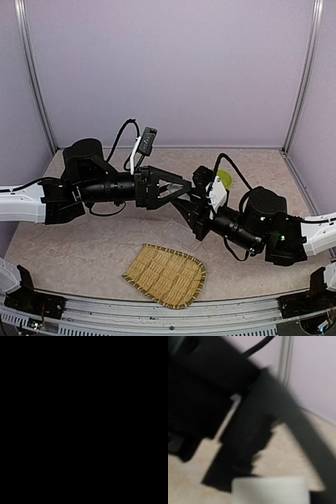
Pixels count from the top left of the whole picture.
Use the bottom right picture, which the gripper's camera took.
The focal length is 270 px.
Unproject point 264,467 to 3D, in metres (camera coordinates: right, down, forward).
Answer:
(0.026, 0.104, 0.579)

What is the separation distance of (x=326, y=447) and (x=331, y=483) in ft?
0.047

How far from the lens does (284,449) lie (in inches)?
25.58

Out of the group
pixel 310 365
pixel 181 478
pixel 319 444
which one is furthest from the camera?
pixel 310 365

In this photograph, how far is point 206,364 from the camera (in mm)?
111

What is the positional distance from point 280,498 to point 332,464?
3.4 cm

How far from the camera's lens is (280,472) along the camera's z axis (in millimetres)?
568

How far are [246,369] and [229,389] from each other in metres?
0.013

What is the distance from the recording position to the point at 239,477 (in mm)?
130

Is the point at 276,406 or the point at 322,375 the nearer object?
the point at 276,406

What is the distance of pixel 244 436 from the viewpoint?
0.130 metres

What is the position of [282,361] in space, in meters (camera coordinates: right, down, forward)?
(0.107, -0.207, 0.923)

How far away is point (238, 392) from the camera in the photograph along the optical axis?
0.133m

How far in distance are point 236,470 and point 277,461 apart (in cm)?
48.1

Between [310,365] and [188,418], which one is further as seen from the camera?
[310,365]

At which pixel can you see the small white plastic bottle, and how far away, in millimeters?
(269, 502), 76 millimeters

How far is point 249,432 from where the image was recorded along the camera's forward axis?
0.422ft

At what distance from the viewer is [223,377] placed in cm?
12.1
